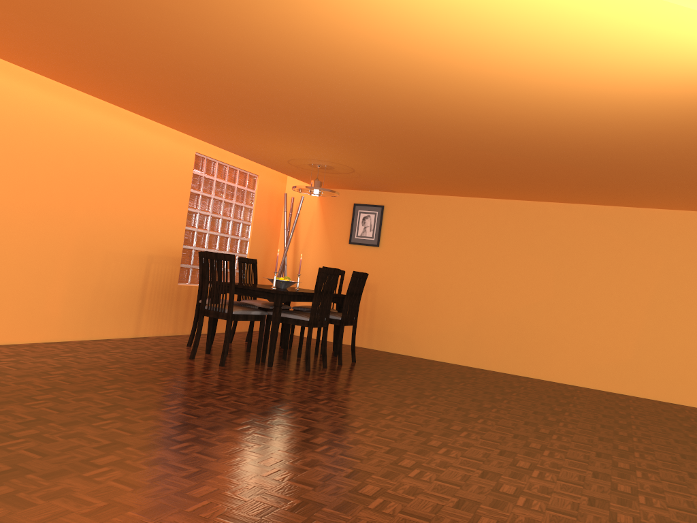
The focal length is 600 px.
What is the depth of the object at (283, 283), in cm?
515.7
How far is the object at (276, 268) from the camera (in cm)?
488.8
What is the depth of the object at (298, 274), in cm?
541.6
